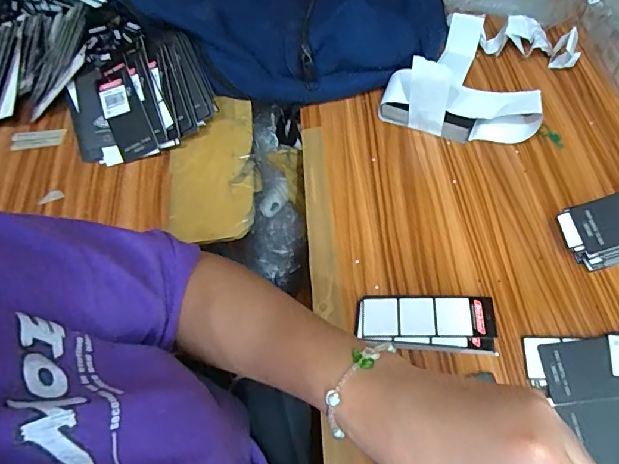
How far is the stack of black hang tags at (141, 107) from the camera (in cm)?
55.2
